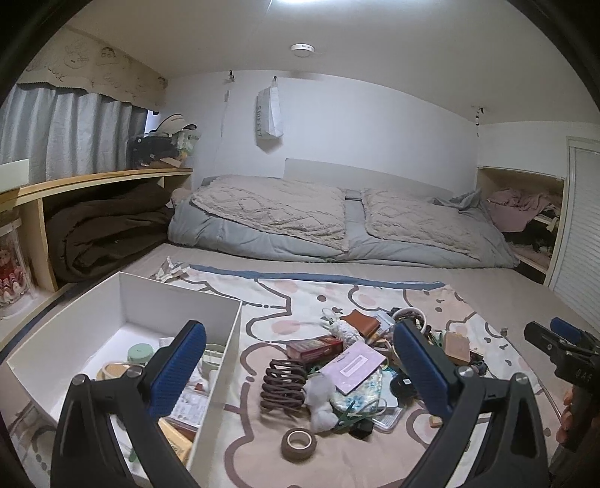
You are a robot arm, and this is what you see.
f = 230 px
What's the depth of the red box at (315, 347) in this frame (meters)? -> ~0.371 meters
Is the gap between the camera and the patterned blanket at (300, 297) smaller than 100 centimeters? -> yes
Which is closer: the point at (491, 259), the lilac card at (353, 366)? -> the lilac card at (353, 366)
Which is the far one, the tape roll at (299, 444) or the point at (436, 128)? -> the point at (436, 128)
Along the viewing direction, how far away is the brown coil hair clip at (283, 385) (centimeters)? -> ~29.1 centimeters
